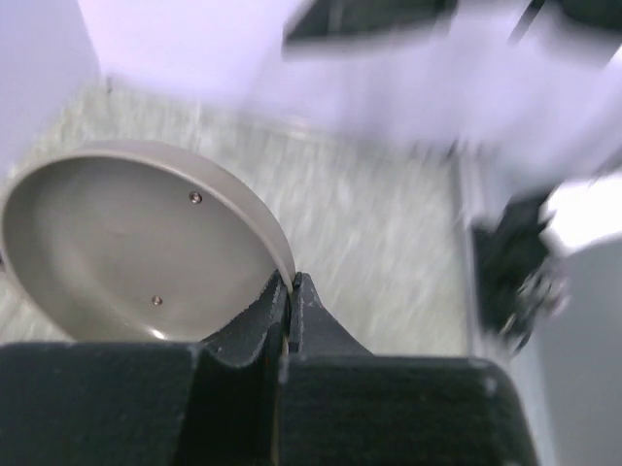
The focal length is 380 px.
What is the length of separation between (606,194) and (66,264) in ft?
1.59

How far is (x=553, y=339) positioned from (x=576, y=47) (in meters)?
0.44

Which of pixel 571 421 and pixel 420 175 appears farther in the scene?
pixel 420 175

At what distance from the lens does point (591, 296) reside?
0.62 m

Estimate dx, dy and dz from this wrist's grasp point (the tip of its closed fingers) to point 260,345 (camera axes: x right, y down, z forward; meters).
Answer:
(-0.004, 0.005, -0.071)

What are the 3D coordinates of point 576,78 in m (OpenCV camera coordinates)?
(0.431, -0.254, 0.606)

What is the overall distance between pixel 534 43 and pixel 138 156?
2.182 feet

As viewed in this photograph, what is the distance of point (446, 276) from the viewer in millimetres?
599

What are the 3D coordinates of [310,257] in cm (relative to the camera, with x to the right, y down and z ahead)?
(0.1, 3.4, 57.8)

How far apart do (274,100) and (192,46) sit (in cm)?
17.0

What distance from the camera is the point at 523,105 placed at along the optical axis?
25.91 inches

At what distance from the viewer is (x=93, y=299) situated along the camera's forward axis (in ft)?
0.55

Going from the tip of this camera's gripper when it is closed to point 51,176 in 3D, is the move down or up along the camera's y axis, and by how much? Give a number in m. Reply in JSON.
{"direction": "up", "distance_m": 0.038}

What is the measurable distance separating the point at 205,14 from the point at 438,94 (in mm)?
418

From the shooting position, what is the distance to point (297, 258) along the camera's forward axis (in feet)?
1.87

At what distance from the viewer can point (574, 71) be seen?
59.9 cm

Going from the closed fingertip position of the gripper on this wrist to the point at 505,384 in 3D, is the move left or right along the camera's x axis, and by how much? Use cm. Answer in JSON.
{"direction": "right", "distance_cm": 2.3}

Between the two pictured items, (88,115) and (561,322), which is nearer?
(561,322)

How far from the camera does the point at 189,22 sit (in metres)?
0.64

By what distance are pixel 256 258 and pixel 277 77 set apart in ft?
2.02

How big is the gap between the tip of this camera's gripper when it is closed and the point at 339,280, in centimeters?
41.9

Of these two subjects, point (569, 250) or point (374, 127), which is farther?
point (374, 127)

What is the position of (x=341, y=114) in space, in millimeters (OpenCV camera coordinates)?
(61, -233, 729)

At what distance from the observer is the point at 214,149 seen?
0.68 m

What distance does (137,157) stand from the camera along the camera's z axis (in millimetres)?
115

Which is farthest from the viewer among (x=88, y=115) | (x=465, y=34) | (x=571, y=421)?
(x=88, y=115)

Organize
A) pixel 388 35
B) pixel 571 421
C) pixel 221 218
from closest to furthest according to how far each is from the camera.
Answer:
pixel 221 218 → pixel 388 35 → pixel 571 421
